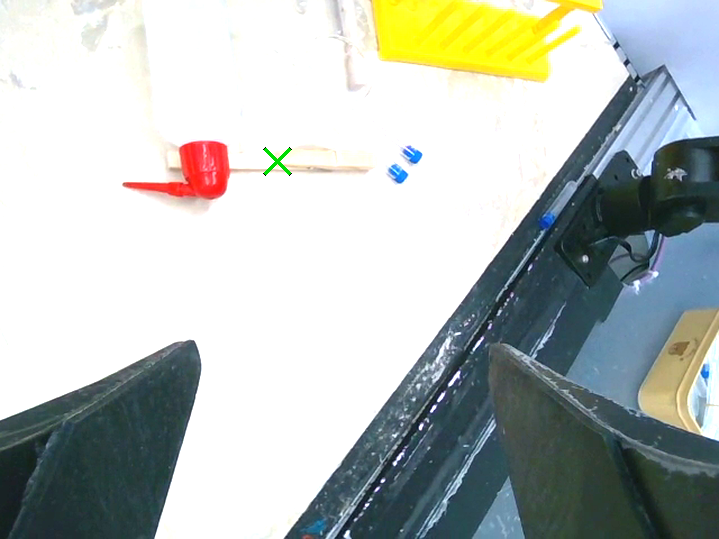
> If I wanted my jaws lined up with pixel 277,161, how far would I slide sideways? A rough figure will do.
About 7 cm left.
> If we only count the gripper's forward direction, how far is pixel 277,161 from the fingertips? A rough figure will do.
26 cm in the pointing direction.
